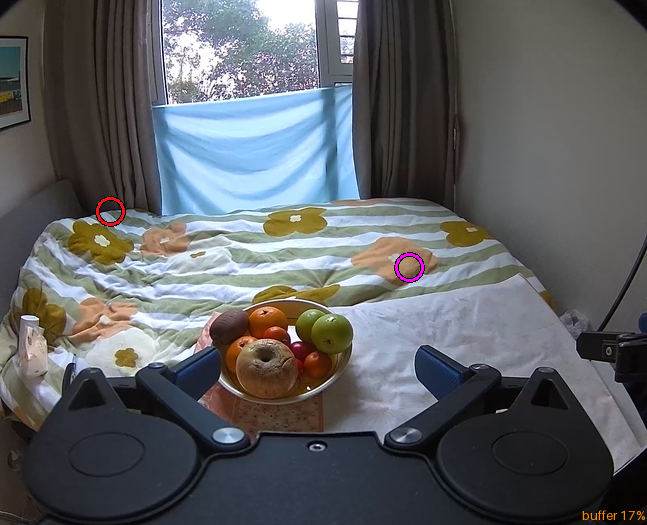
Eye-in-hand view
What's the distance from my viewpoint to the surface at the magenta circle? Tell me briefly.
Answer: Roughly 94.9 cm.
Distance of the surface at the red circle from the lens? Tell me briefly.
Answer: Looks like 126.5 cm.
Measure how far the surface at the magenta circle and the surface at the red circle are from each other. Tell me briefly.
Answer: Somewhere around 144.1 cm.
